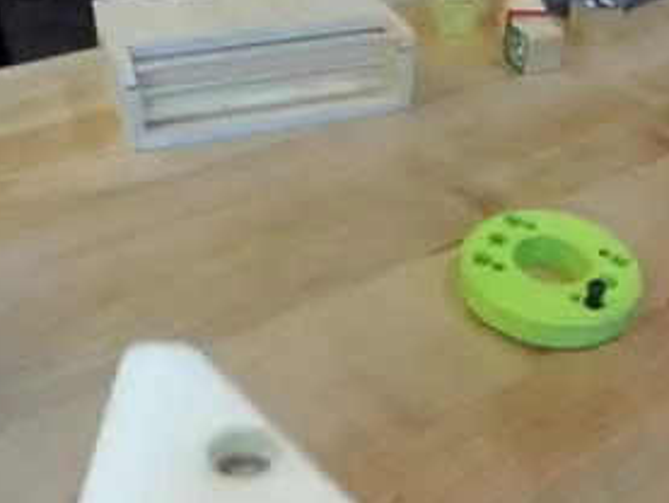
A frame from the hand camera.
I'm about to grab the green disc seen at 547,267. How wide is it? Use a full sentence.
Width-wise, the green disc seen at 547,267 comes in at 3.5 in.
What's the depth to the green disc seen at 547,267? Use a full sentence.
Relative to the camera, the green disc seen at 547,267 sits at a depth of 18.0 in.
